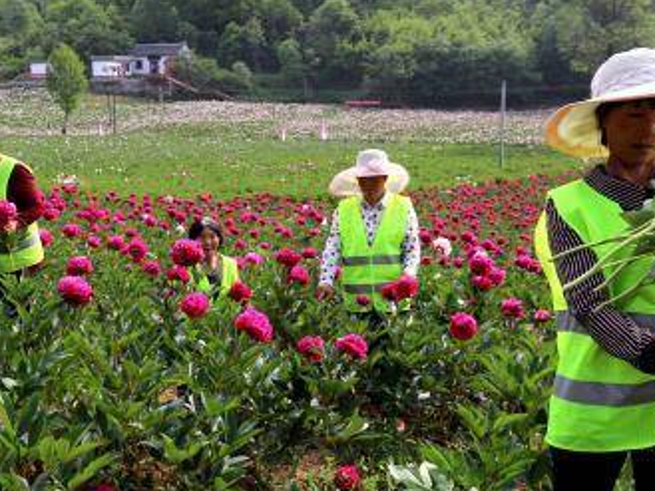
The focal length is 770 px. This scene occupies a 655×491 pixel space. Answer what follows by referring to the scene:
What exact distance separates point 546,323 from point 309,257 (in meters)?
1.98

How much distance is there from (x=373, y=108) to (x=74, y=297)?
62602 millimetres

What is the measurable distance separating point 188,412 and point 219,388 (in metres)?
0.21

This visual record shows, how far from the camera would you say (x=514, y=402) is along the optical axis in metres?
4.36

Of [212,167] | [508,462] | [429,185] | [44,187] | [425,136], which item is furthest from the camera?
[425,136]

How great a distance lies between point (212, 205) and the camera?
1107cm

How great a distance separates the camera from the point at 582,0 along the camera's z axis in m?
63.0

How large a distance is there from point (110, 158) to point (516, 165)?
14.3 m

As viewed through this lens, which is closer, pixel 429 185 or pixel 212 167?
pixel 429 185

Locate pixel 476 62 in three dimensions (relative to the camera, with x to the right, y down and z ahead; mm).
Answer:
(12689, -15807, 68065)

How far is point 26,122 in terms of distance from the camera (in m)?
56.7

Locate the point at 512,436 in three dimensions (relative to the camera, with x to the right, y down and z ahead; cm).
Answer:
(80, 84, 343)

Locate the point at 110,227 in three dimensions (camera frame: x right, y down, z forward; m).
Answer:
(-2.61, -0.22, 8.98)

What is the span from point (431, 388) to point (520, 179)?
55.7 feet

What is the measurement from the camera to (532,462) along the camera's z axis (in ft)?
9.46

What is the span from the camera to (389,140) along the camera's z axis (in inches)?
1590

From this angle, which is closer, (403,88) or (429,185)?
(429,185)

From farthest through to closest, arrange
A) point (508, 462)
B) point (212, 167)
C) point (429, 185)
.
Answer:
point (212, 167), point (429, 185), point (508, 462)

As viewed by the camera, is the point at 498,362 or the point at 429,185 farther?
the point at 429,185

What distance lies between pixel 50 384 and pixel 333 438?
1386 millimetres

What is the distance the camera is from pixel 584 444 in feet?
7.85

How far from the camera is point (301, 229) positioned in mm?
10615

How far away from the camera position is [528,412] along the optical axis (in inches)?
138
